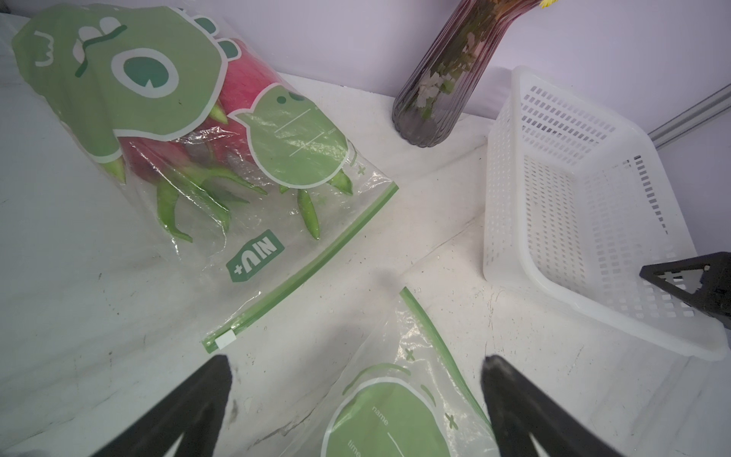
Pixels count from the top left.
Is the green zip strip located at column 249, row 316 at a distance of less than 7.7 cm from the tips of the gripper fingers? nope
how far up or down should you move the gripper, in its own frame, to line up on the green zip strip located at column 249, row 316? 7.8 cm down
